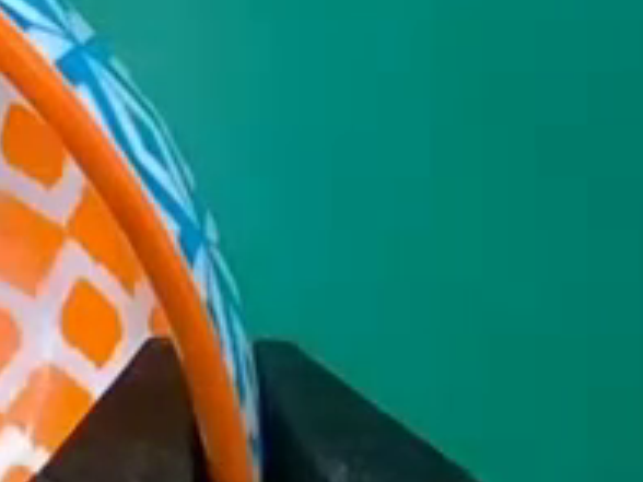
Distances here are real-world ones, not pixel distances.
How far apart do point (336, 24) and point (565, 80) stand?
0.070 meters

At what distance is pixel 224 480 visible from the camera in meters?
0.086

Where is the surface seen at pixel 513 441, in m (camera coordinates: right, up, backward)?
(0.051, -0.055, -0.310)

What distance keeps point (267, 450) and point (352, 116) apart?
0.218m

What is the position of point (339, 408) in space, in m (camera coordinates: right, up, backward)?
(0.001, -0.014, -0.090)

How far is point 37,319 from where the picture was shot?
12.6cm

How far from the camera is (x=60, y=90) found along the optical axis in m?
0.075

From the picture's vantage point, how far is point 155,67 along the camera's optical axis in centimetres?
28.2

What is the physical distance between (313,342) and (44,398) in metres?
0.168

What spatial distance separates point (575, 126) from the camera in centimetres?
32.2

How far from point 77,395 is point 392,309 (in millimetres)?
181

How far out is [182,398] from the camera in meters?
0.090

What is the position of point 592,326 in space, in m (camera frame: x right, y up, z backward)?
(0.074, -0.024, -0.320)

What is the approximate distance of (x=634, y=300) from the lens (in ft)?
1.065

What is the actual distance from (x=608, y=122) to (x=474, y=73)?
1.70 inches

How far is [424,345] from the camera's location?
0.303 metres

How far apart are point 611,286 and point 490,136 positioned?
5.5 centimetres

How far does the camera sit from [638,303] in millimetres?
325
